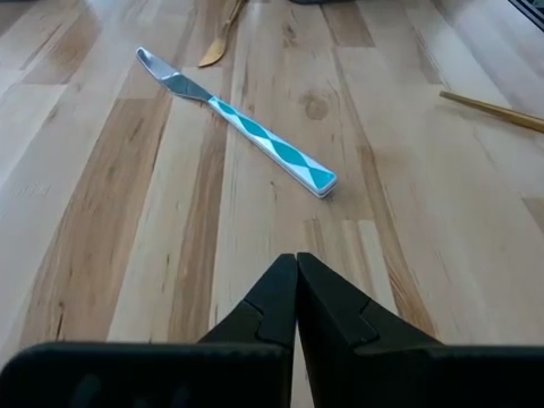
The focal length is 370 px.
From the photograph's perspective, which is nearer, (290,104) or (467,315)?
(467,315)

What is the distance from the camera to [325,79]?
30.8 centimetres

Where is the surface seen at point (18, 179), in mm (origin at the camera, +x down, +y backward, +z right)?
(-15, -221, -156)

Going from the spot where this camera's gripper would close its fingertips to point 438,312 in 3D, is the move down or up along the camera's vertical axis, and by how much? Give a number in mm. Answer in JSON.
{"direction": "down", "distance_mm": 31}

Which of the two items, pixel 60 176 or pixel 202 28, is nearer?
pixel 60 176

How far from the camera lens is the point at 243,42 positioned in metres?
0.35

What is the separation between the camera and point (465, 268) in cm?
19.1

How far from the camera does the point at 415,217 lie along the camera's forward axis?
8.36 inches

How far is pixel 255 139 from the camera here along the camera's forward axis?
0.24 meters

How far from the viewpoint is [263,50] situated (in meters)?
0.34

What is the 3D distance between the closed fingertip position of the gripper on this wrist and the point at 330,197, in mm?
116

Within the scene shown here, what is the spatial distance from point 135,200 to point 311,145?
0.390 feet

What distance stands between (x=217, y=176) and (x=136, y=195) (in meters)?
0.05

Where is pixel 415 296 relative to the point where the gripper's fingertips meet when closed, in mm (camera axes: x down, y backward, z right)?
(25, -70, 62)

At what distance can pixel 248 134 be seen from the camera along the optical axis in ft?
0.81

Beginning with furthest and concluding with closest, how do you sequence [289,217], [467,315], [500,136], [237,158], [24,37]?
[24,37] > [500,136] > [237,158] > [289,217] > [467,315]

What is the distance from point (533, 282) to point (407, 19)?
311 mm

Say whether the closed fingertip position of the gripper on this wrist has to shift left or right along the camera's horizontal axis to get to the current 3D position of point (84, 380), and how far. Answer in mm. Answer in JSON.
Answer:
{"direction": "left", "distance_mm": 26}

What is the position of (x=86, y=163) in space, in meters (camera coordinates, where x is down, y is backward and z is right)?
(-0.026, -0.232, -0.119)

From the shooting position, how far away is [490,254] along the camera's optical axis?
0.648 ft

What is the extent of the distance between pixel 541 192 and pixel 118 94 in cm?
30.3

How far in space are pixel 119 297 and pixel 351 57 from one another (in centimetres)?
28.0

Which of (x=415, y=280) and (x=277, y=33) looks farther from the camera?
(x=277, y=33)

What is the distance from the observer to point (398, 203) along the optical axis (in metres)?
0.22

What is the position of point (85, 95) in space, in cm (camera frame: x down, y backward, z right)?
(-8.4, -28.2, -14.5)

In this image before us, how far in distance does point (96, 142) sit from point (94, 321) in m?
0.13

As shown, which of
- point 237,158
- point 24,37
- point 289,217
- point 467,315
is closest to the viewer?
point 467,315
